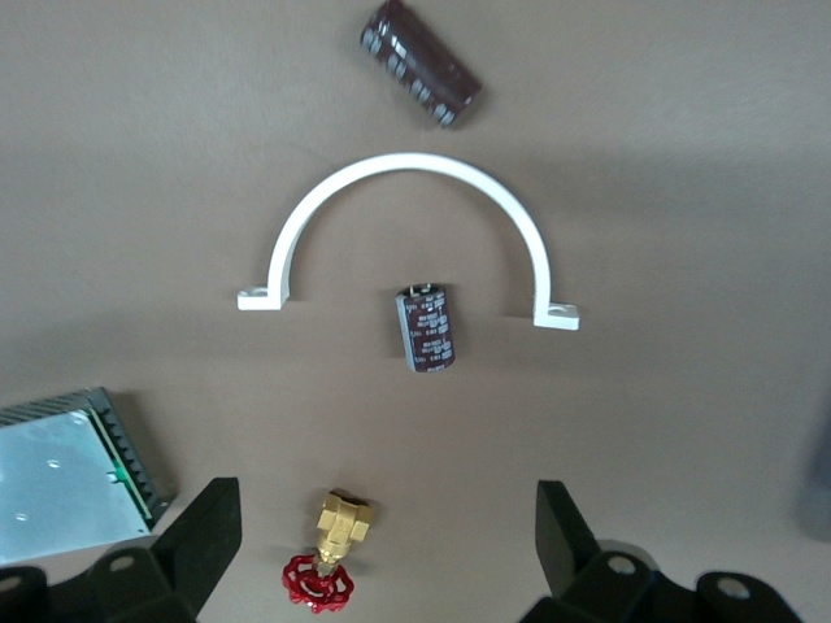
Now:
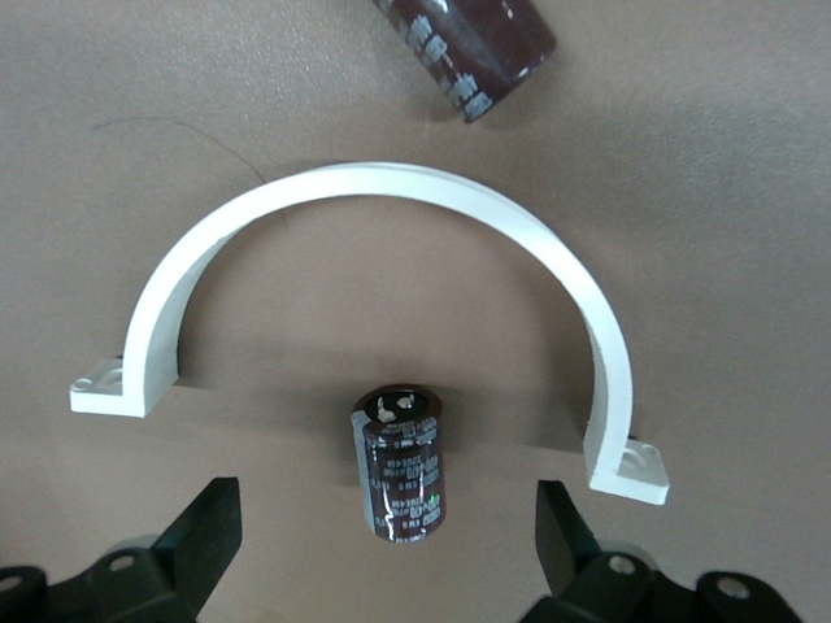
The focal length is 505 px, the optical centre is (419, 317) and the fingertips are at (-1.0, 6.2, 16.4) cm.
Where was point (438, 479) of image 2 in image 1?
[448, 330]
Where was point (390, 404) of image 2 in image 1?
[417, 290]
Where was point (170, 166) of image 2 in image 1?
[286, 169]
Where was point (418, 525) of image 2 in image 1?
[439, 358]
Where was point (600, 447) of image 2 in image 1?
[534, 299]
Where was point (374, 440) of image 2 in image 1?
[410, 305]
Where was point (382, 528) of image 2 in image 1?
[419, 364]
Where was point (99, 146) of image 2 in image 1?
[247, 162]
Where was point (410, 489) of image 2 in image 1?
[433, 334]
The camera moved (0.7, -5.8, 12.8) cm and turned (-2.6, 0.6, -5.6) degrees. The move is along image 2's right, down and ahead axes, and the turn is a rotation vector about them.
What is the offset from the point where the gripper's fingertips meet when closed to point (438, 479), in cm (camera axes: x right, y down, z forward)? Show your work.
Same point in image 1: (448, 330)
Lens distortion: small
Corrected for the turn = (448, 330) rotated by (2.6, -0.6, 5.6) degrees = (442, 310)
Parallax in y = 310 - 479 = -169 px
Pixels from centre = 310 - 317 = -7 px
Depth = (focal length * move down - pixels from centre * move ahead) / parallax = (505 * (-5.8) - (-7) * 12.8) / (-169) = (-2929 - (-89.6)) / (-169) = -2839.4 / (-169) = 16.8 cm
Right of the camera = (x - centre x) * depth / focal length = (438 - 419) * 16.8 / 505 = 0.6 cm
Down from the camera = (y - centre y) * depth / focal length = (479 - 317) * 16.8 / 505 = 5.4 cm
From the fingertips = (right, down, depth) - fingertips = (0.6, 5.4, 16.8) - (-1.0, 6.2, 16.4) = (1.6, -0.8, 0.4) cm
Would closing now pinch that exact spot? yes
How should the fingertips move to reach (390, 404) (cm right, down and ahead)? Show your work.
Same point in image 1: (417, 290)
Lens distortion: small
Corrected for the turn = (417, 290) rotated by (2.6, -0.6, 5.6) degrees = (415, 267)
Parallax in y = 267 - 404 = -137 px
Pixels from centre = 267 - 317 = -50 px
Depth = (focal length * move down - pixels from centre * move ahead) / parallax = (505 * (-5.8) - (-50) * 12.8) / (-137) = (-2929 - (-640)) / (-137) = -2289 / (-137) = 16.7 cm
Right of the camera = (x - centre x) * depth / focal length = (390 - 419) * 16.7 / 505 = -1.0 cm
Down from the camera = (y - centre y) * depth / focal length = (404 - 317) * 16.7 / 505 = 2.9 cm
From the fingertips = (right, down, depth) - fingertips = (-1.0, 2.9, 16.7) - (-1.0, 6.2, 16.4) = (0.0, -3.3, 0.3) cm
Would closing now pinch that exact spot? no
